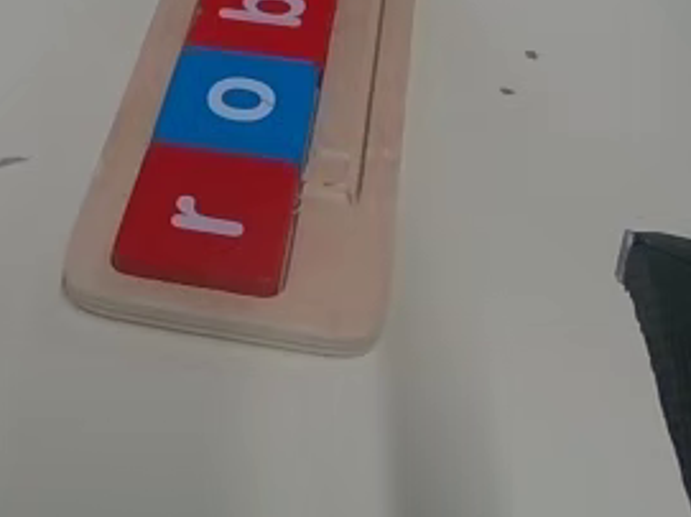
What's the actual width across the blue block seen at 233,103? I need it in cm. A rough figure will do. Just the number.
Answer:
3
